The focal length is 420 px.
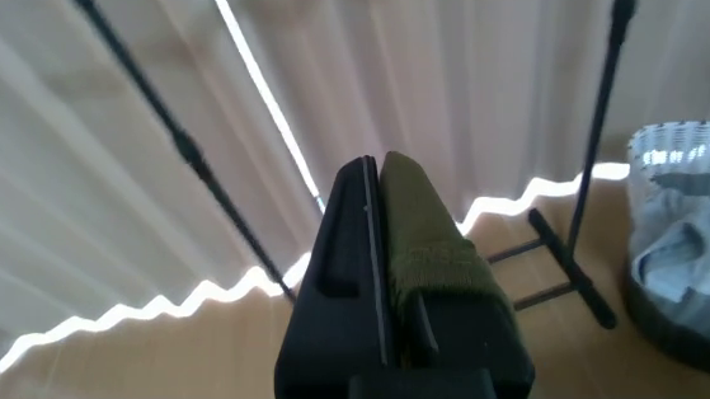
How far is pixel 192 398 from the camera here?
123.9cm

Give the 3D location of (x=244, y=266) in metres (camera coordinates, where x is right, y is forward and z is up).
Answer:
(-0.374, 1.389, -0.223)

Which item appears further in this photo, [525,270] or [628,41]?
[525,270]

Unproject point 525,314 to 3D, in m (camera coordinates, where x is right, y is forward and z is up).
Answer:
(0.462, 1.141, -0.313)

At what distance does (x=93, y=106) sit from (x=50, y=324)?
106.7 centimetres

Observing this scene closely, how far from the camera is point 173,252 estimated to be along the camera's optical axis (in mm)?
1299

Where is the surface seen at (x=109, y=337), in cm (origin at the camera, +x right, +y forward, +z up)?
(-87.0, 144.8, -48.9)

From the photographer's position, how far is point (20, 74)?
0.782 metres

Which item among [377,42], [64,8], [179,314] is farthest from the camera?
[179,314]

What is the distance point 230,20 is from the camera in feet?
2.498

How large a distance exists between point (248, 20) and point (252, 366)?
982mm

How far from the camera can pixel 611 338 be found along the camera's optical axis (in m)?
1.056

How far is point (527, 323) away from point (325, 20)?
36.21 inches

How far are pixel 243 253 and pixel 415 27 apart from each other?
877 millimetres

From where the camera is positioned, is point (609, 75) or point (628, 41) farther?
point (628, 41)

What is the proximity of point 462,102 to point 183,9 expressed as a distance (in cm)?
65.5

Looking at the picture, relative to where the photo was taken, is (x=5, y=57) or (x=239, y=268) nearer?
(x=5, y=57)

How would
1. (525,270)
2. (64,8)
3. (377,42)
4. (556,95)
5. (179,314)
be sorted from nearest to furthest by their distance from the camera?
(64,8) → (377,42) → (556,95) → (525,270) → (179,314)

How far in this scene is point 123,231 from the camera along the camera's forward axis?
3.878ft

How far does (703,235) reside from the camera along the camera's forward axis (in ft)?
2.092

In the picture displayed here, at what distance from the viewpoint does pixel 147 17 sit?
75.6 centimetres

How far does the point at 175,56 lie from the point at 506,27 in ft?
2.285

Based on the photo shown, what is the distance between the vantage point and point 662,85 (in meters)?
1.087
